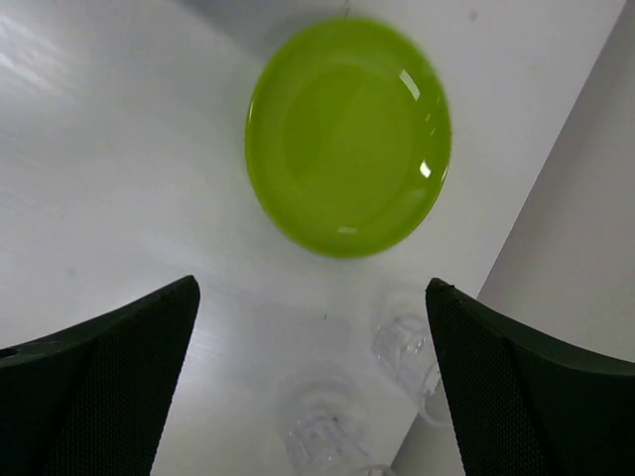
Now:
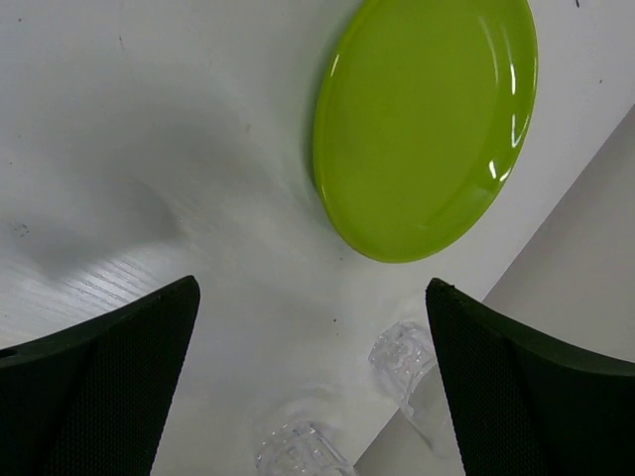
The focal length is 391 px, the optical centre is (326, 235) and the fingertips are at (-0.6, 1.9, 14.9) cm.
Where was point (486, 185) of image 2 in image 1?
[422, 184]
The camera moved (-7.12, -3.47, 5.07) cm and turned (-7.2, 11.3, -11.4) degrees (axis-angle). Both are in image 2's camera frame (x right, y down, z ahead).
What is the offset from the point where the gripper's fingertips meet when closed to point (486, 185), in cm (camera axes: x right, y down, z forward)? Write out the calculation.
Same point in image 1: (422, 184)
Lens distortion: small
Corrected for the turn = (422, 184) rotated by (7.2, -11.3, 11.4) degrees = (358, 148)
Disparity in x = 358 - 486 = -128 px
Pixels from centre = 358 - 326 = 32 px
Depth = (focal length * move right - pixels from centre * move ahead) / disparity = (391 * (-7.12) - 32 * 5.07) / (-128) = (-2783.92 - 162.24) / (-128) = -2946.16 / (-128) = 23.0 cm
Right of the camera = (x - centre x) * depth / focal length = (486 - 326) * 23.0 / 391 = 9.4 cm
Down from the camera = (y - centre y) * depth / focal length = (185 - 235) * 23.0 / 391 = -2.9 cm
Offset = (right, down, depth) - fingertips = (9.4, -2.9, 23.0) - (-0.6, 1.9, 14.9) = (10.0, -4.8, 8.1) cm
Would closing now pinch that exact spot? no
